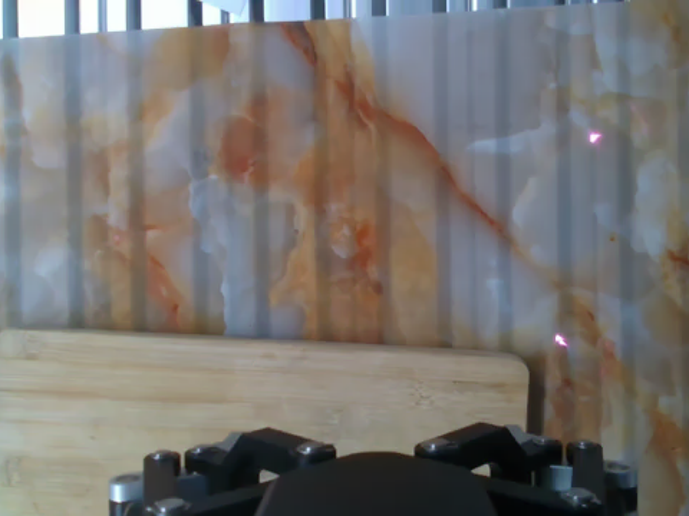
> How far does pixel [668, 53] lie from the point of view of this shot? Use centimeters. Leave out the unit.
41.5
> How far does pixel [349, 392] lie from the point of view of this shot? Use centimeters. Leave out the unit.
41.1
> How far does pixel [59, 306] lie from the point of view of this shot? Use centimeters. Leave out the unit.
43.6
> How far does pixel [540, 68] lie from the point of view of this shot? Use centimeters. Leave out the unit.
42.0
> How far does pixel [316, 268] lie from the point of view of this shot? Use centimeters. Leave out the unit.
42.8
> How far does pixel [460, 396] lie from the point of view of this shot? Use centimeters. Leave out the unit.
40.7
